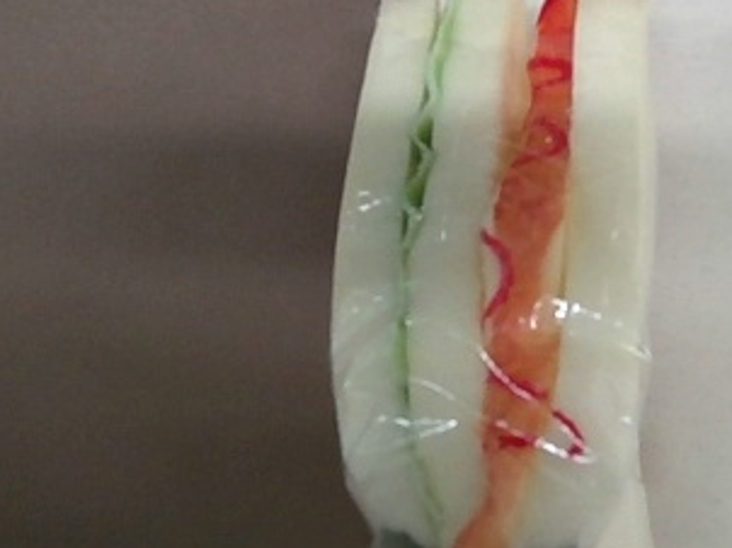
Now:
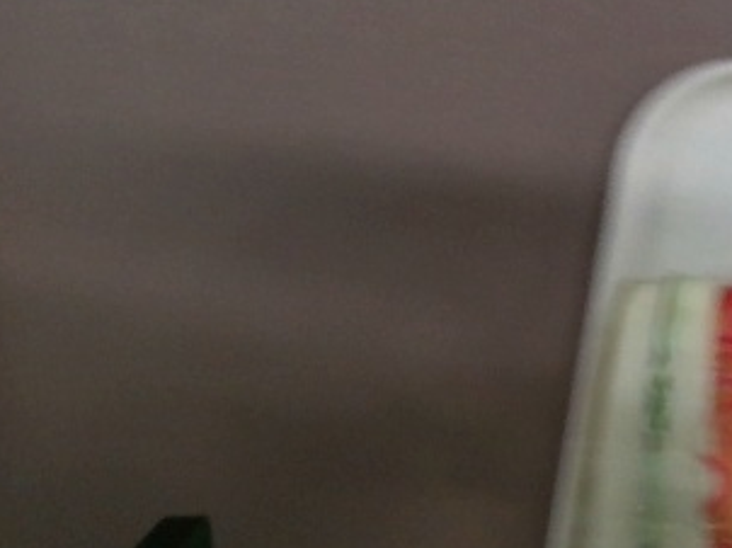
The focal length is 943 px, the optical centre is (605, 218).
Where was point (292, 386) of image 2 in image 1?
[44, 276]
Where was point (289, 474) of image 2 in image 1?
[59, 385]
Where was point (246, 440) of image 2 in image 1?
out of view
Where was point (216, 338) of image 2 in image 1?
out of view
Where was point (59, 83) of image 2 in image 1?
out of view
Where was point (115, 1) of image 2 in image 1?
out of view
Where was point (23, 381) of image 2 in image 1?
out of view
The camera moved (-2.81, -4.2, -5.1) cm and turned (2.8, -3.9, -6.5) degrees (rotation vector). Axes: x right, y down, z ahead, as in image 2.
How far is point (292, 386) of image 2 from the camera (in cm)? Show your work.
In image 1: (44, 276)
Lens distortion: small
Corrected for the turn = (44, 276) rotated by (-2.8, 3.9, 6.5) degrees = (121, 261)
Disparity in x = 121 - 292 = -171 px
Pixels from centre = 121 - 605 = -484 px
Depth = (focal length · move right - pixels from centre · move ahead) / disparity = (943 · (-2.81) - (-484) · (-5.1)) / (-171) = (-2649.83 - 2468.4) / (-171) = -5118.23 / (-171) = 29.9 cm
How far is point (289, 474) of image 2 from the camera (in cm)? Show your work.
In image 1: (59, 385)
Lens distortion: small
Corrected for the turn = (59, 385) rotated by (-2.8, 3.9, 6.5) degrees = (120, 368)
Disparity in x = 120 - 289 = -169 px
Pixels from centre = 120 - 605 = -485 px
Depth = (focal length · move right - pixels from centre · move ahead) / disparity = (943 · (-2.81) - (-485) · (-5.1)) / (-169) = (-2649.83 - 2473.5) / (-169) = -5123.33 / (-169) = 30.3 cm
